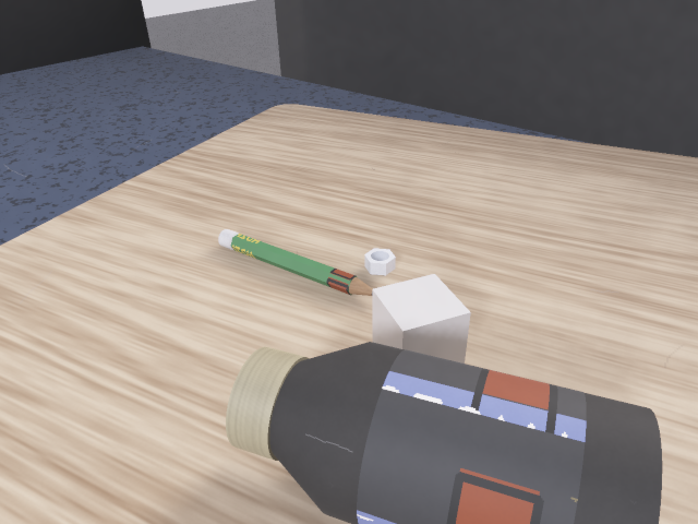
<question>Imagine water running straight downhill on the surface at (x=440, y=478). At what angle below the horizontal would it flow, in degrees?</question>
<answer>around 51 deg</answer>
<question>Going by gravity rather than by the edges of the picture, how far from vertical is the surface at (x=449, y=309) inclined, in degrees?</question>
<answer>around 90 deg</answer>
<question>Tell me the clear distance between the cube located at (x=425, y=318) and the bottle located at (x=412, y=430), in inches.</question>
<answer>around 0.7 inches</answer>
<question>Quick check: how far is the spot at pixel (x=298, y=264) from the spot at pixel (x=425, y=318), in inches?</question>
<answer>around 3.3 inches</answer>
